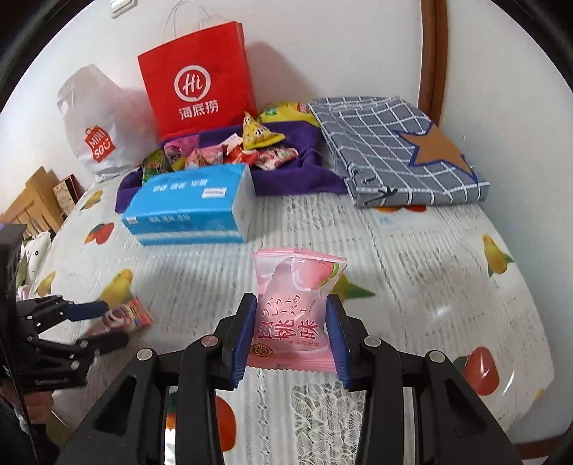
For this image, determine the depth of pixel <166, 84>. Use a full sentence.
The distance between the camera and pixel <166, 84> comes out to 0.319 metres.
how far apart pixel <302, 350> and pixel <450, 370>
Use a full sentence.
The distance separating pixel <302, 350> and pixel <450, 370> is roughly 0.066 metres.
Could you tell me how far apart pixel <283, 375> and pixel <367, 187> really are? Use a full sentence.
The distance of pixel <283, 375> from pixel <367, 187> is about 0.213 metres.
How far does the camera sit from pixel <450, 370>? Use a full sentence.
From the lens, pixel <450, 370> is about 0.053 metres away.
Which is the more faraway one, pixel <375, 319> or pixel <302, 350>? Use a full sentence.
Ranking pixel <375, 319> and pixel <302, 350> by depth, the farther comes out as pixel <375, 319>.
